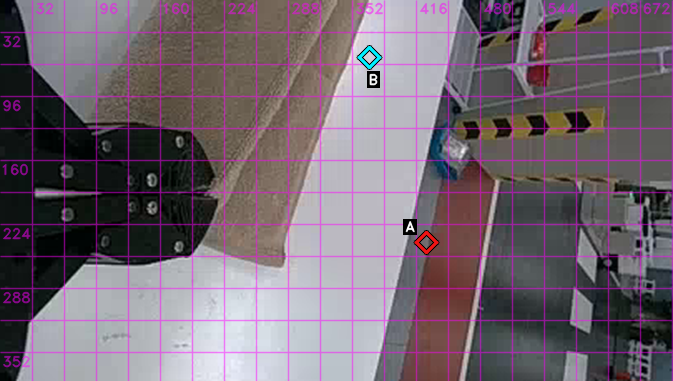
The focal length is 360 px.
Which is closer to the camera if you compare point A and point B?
point B
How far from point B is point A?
about 1.83 m
